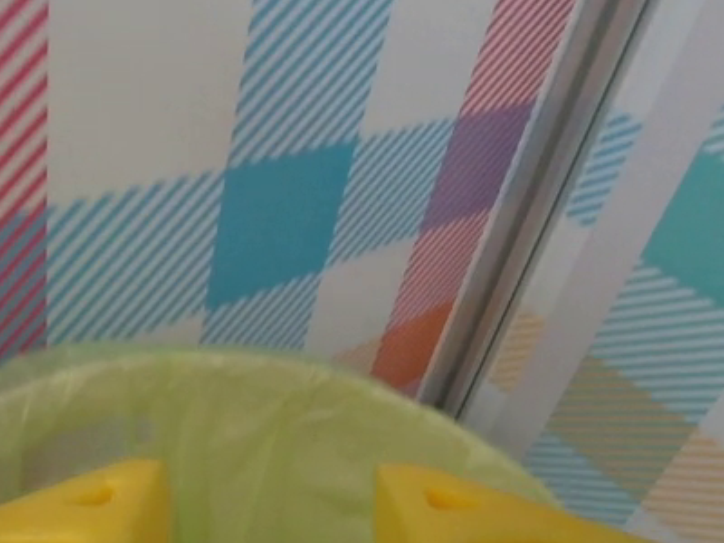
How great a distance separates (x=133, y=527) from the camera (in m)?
0.070

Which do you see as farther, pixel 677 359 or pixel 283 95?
pixel 677 359

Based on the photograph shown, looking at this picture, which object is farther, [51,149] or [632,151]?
[632,151]

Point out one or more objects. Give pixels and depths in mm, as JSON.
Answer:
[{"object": "bin", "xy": [239, 419], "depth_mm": 289}]

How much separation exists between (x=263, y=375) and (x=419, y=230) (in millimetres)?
231

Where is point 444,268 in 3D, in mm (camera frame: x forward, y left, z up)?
(549, -60, 3)

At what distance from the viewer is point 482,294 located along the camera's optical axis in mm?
596

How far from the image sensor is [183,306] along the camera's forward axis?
353mm

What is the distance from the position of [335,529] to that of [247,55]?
20.8cm

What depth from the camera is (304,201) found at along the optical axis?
0.375 metres

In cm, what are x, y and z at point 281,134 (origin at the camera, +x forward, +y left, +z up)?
(33.3, 3.8, 6.5)

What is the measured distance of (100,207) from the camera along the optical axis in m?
0.278

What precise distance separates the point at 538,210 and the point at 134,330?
1.074 ft

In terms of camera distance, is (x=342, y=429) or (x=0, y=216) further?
(x=342, y=429)

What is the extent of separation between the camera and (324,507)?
0.315 m

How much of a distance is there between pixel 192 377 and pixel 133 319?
0.250 feet

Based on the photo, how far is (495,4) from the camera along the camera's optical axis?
397 mm

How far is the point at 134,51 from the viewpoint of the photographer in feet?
0.815
